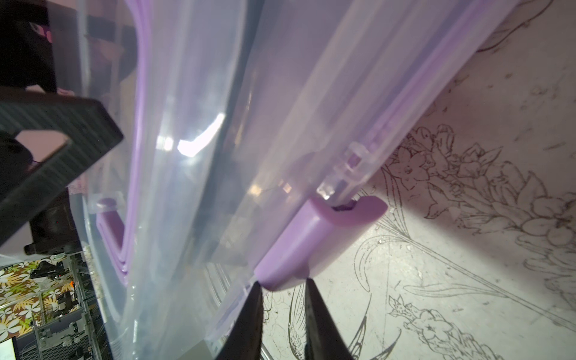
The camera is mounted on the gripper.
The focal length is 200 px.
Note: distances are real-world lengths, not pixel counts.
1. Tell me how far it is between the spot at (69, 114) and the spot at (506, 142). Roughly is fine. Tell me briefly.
My estimate is 18cm.
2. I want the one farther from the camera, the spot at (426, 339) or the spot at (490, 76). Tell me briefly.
It would be the spot at (426, 339).
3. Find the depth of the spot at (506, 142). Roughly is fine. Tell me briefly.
Approximately 10cm.
